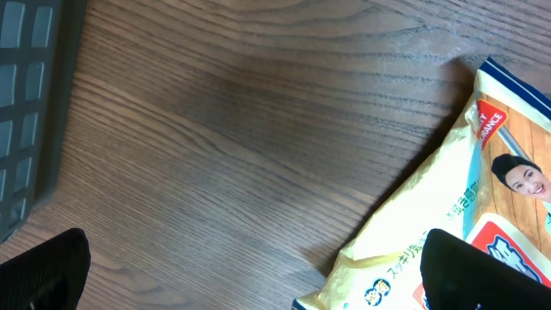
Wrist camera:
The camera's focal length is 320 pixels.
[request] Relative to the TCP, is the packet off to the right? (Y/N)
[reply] Y
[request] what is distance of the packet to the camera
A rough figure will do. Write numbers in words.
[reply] One hundred seventy-seven millimetres
